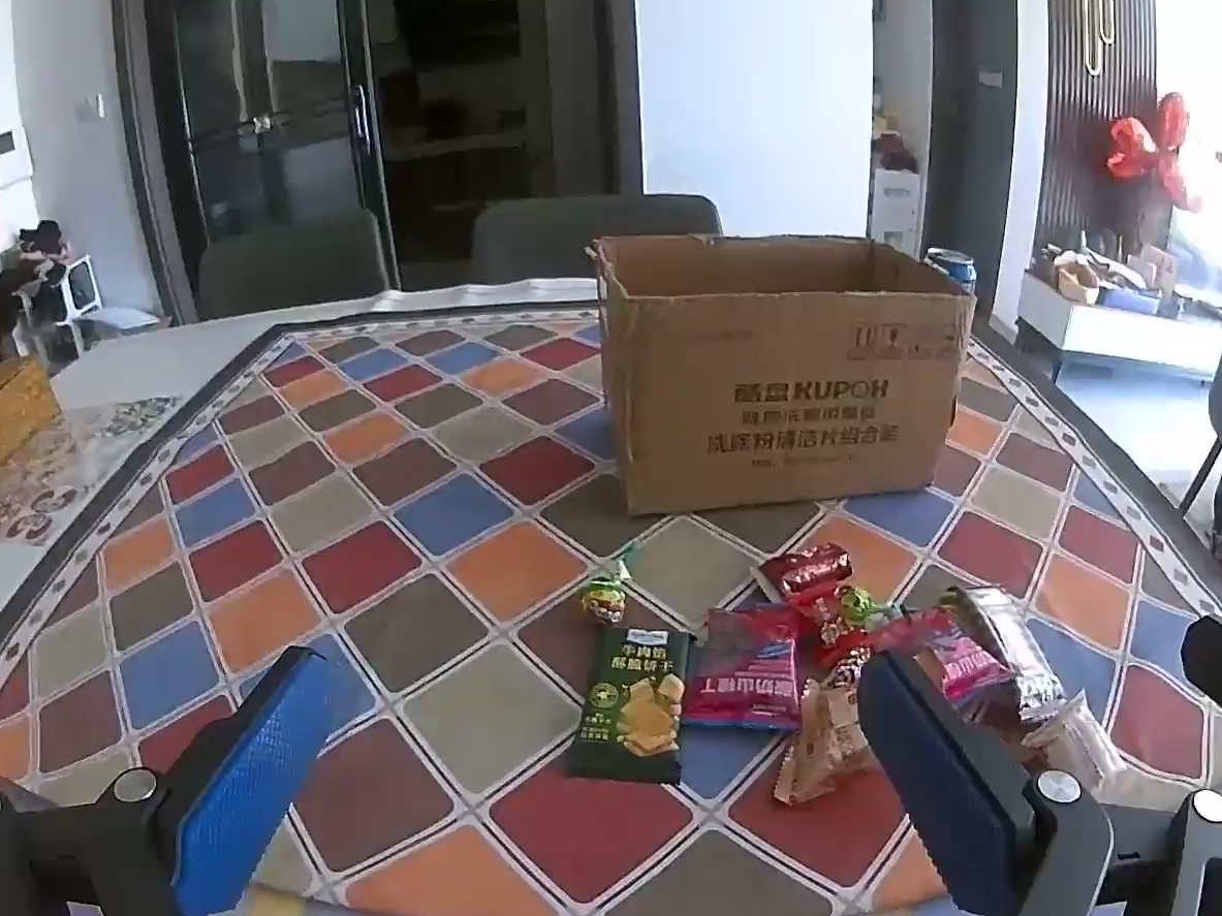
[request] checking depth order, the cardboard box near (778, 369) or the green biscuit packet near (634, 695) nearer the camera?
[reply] The green biscuit packet is nearer.
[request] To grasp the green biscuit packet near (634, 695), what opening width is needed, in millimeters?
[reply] 47 mm or so.
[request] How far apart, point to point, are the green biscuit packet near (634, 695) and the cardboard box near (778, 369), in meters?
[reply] About 0.199 m apart.
